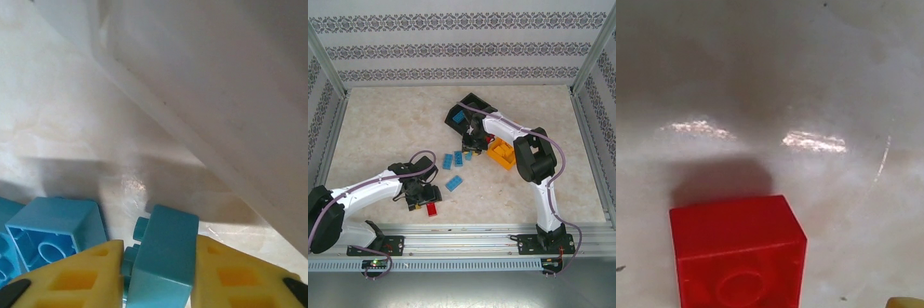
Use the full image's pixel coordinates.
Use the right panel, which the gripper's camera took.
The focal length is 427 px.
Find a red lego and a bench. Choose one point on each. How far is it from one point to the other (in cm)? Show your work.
Red lego: pixel (735, 281), depth ≈ 10.6 cm
Bench: pixel (720, 59), depth ≈ 9.9 cm
Offset across the image ≈ 5.4 cm
Depth offset = 10.6 − 9.9 = 0.7 cm
Total distance = √(offset across the image² + depth offset²) = √(5.4² + 0.7²) = 5.4 cm
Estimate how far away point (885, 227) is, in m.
0.14
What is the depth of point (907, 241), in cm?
14.7
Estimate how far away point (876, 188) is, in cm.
13.1
